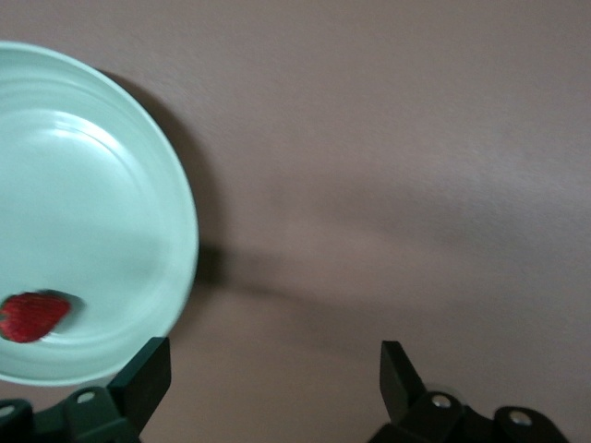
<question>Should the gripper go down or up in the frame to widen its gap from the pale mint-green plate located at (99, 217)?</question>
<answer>down</answer>
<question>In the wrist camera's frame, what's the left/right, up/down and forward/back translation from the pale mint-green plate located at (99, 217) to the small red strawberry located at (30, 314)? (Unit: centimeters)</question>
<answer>left 3.8 centimeters / down 5.9 centimeters / back 0.7 centimeters</answer>
